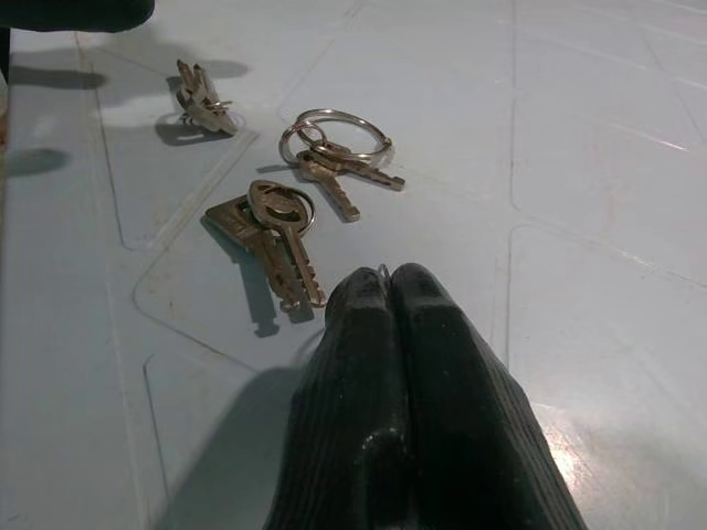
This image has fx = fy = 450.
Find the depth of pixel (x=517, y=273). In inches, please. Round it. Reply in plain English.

Pixel (x=517, y=273) appears at a camera distance of 6 in.

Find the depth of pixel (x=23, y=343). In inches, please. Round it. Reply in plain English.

Pixel (x=23, y=343) appears at a camera distance of 4 in.

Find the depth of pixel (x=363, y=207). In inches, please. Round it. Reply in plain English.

Pixel (x=363, y=207) appears at a camera distance of 6 in.

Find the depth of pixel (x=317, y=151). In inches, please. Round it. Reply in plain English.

Pixel (x=317, y=151) appears at a camera distance of 7 in.

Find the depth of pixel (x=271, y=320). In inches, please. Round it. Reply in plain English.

Pixel (x=271, y=320) appears at a camera distance of 5 in.

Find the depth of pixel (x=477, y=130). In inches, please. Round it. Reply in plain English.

Pixel (x=477, y=130) appears at a camera distance of 9 in.

